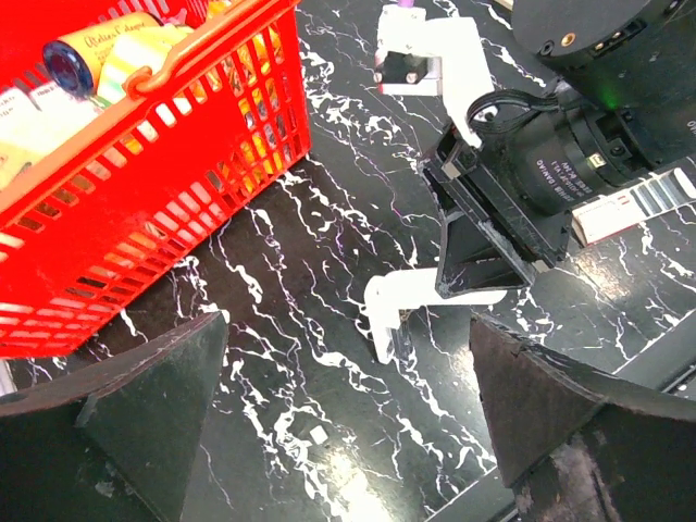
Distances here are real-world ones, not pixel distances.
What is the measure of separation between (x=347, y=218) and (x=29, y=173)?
30.4 cm

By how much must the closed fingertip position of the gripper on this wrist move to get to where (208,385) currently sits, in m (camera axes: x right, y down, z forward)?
(-0.042, 0.018, -0.017)

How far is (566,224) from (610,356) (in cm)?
24.1

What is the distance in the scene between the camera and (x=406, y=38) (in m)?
0.202

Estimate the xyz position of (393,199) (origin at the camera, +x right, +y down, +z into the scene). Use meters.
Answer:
(0.051, -0.077, 0.497)

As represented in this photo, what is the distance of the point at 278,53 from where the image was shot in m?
0.366

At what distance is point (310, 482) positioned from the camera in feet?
1.359

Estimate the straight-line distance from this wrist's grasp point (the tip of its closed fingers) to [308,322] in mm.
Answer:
321

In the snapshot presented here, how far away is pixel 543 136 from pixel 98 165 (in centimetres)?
31.2

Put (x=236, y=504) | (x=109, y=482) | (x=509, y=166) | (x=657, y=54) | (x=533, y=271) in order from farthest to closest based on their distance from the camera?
(x=236, y=504), (x=533, y=271), (x=509, y=166), (x=657, y=54), (x=109, y=482)

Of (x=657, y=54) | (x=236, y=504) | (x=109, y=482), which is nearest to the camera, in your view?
(x=109, y=482)

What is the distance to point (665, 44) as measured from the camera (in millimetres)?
132

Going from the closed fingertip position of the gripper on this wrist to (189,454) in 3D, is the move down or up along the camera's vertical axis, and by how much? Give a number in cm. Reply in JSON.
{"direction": "down", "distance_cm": 3.4}

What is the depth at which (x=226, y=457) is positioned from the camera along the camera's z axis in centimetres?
43.1

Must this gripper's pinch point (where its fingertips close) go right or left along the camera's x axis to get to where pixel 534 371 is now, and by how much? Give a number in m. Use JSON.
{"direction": "right", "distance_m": 0.044}

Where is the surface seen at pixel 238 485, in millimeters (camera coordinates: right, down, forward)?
(-111, 221, 421)

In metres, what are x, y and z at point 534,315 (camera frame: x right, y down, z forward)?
(0.191, 0.053, 0.437)

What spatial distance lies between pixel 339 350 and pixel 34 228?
29.1cm

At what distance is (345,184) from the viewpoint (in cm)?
51.1

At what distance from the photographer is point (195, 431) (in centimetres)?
12.2

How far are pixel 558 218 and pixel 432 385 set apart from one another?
240mm

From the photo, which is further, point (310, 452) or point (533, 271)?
point (310, 452)

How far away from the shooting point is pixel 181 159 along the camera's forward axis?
0.370m

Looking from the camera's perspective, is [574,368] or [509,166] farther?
[509,166]

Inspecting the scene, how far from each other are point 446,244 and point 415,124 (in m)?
0.300

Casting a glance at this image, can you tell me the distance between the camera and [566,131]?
20.0 cm
